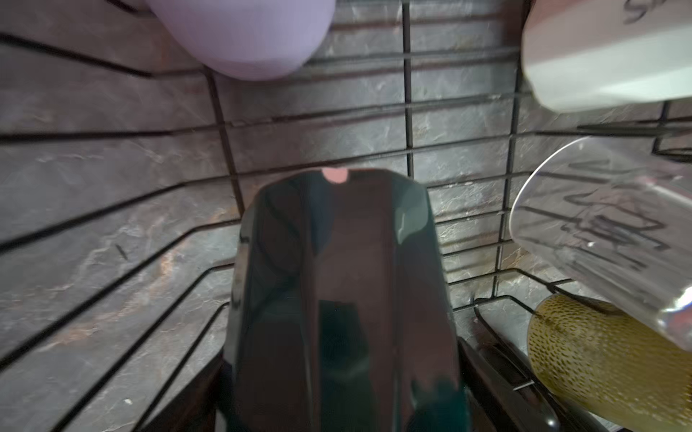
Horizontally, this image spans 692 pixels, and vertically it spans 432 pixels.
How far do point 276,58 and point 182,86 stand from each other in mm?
70

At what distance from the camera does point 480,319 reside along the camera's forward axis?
0.243 meters

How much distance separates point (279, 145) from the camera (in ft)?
0.525

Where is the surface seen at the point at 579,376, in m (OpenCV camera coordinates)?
(0.151, 0.097, 0.155)

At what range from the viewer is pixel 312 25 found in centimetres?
10.3

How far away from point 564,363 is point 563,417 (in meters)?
0.040

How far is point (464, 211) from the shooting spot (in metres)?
0.205

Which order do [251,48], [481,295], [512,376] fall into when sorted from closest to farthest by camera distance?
1. [251,48]
2. [512,376]
3. [481,295]

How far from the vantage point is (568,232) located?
0.469ft

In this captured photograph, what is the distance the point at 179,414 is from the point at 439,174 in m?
0.190

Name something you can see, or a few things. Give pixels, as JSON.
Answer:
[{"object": "dark teal cup", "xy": [336, 300]}]

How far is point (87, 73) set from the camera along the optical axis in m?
0.130

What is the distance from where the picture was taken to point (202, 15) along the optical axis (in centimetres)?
7.8

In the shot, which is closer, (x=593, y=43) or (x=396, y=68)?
(x=593, y=43)

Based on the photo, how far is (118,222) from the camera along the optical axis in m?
0.152

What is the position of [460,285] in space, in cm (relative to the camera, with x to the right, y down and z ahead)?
(11.0, 6.2, 22.8)

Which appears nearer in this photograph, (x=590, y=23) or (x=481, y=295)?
(x=590, y=23)

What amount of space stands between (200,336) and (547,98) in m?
0.287
